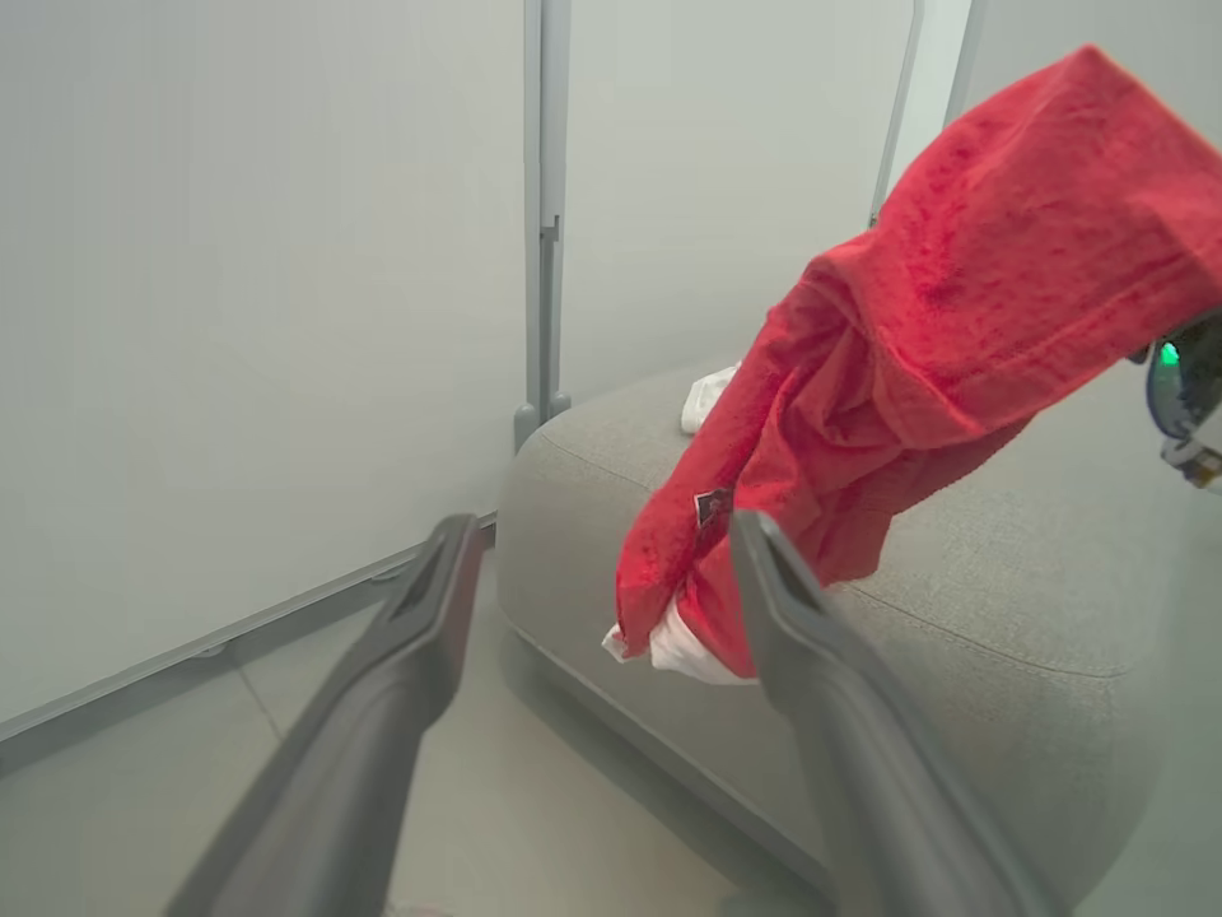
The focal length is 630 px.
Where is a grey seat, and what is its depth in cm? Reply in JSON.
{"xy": [1008, 609], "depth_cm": 37.3}
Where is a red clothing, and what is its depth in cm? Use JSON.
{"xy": [1071, 231], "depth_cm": 16.4}
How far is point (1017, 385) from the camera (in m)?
0.172
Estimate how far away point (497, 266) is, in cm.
80.9
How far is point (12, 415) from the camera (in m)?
0.489
